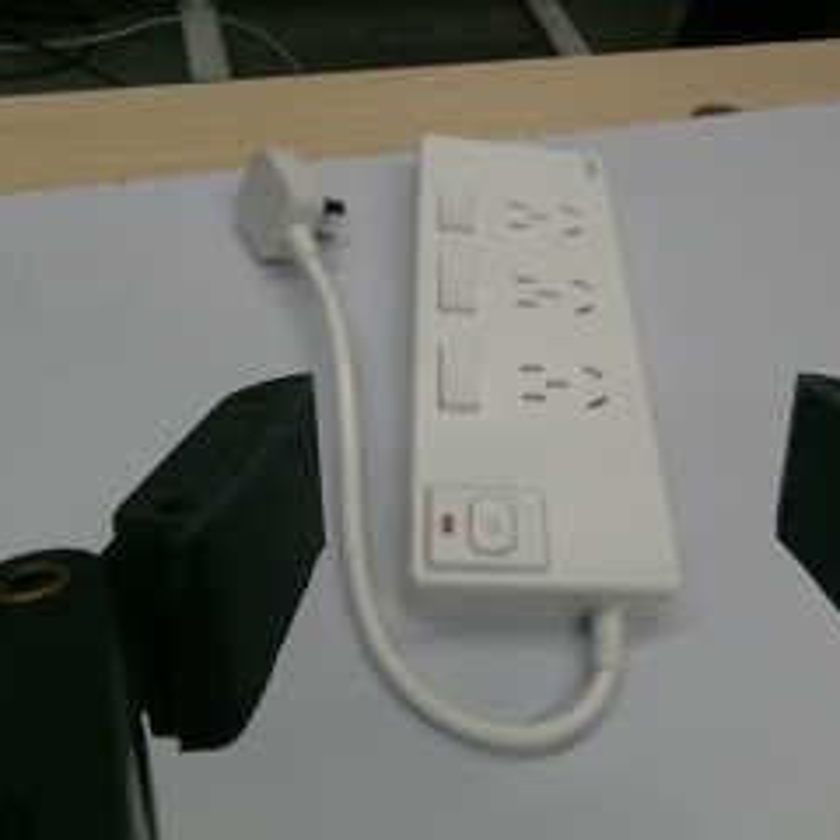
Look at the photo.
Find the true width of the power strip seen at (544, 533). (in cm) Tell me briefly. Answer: I'd put it at 8.4 centimeters.
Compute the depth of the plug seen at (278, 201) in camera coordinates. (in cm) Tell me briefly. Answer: I'd estimate 29.5 centimeters.
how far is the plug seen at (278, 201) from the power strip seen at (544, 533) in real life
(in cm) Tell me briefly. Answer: Just about 16.7 centimeters.
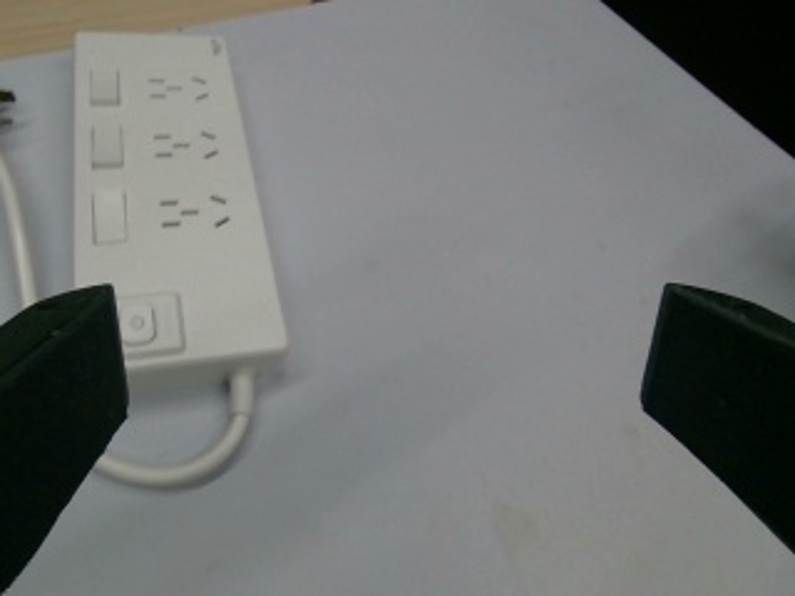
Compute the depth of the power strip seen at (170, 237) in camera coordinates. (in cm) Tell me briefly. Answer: I'd estimate 24.3 centimeters.
